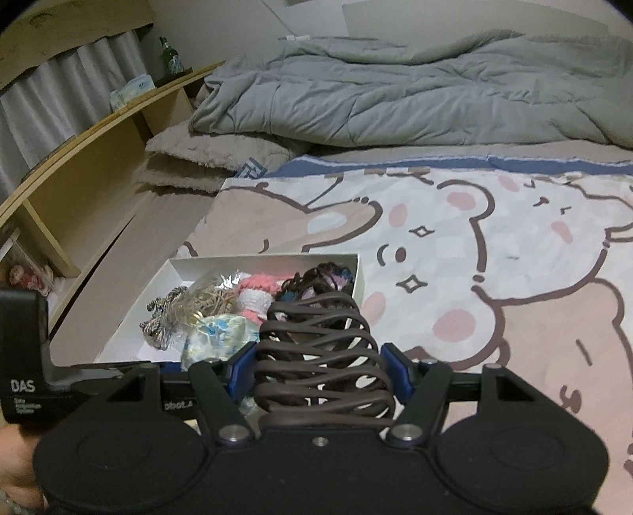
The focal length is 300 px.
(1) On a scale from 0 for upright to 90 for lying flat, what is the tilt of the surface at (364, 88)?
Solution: around 77 degrees
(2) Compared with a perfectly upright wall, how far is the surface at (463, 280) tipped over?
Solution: around 90 degrees
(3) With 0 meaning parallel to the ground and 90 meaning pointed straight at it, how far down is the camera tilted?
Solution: around 40 degrees
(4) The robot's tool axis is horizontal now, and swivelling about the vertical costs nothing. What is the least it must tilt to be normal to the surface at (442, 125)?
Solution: around 20 degrees
